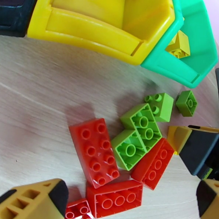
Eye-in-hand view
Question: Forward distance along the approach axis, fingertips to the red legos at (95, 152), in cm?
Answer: 4.3 centimeters

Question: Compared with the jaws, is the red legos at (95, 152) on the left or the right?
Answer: left

